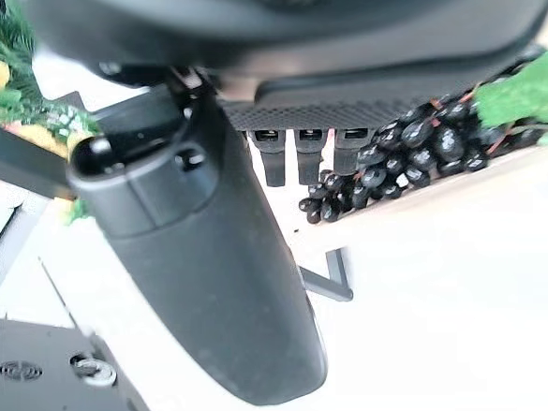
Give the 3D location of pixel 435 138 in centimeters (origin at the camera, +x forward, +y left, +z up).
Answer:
(19.1, -10.9, 4.6)

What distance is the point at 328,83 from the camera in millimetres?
55

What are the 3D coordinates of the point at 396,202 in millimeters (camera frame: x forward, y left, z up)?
(203, -89, 2)

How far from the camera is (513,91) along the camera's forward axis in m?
0.155

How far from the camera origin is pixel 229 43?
0.144ft

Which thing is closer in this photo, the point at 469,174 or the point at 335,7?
the point at 335,7

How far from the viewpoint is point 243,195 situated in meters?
0.056

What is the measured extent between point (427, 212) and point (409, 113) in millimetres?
69

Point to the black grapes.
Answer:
[397,158]

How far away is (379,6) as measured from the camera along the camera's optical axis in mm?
40

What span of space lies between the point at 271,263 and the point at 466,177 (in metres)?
0.181

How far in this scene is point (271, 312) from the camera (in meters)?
0.062

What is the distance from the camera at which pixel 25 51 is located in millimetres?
208

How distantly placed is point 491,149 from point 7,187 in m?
0.333

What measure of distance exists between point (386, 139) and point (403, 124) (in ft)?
0.046

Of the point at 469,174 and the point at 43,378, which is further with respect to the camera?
the point at 43,378

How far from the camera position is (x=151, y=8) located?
39 mm

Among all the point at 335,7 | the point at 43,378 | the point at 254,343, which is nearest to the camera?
the point at 335,7
